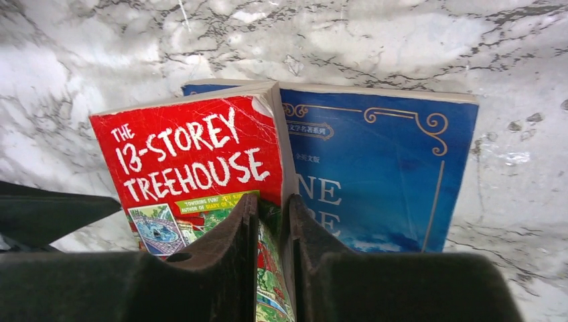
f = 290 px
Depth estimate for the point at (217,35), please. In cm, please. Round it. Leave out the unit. 17
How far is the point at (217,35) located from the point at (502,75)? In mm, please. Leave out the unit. 146
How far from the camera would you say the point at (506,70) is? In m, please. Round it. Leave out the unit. 0.12
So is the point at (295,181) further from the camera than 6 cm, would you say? Yes
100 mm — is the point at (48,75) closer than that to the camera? No
